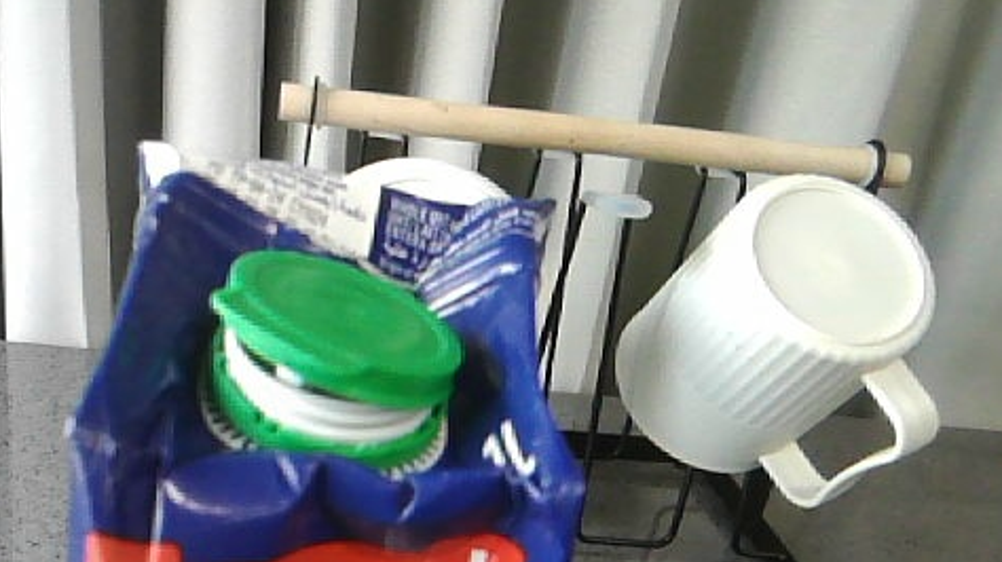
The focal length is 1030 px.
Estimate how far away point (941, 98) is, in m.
0.59
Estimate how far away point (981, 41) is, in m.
0.57
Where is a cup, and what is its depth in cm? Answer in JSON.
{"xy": [800, 303], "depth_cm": 35.0}
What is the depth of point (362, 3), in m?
0.52
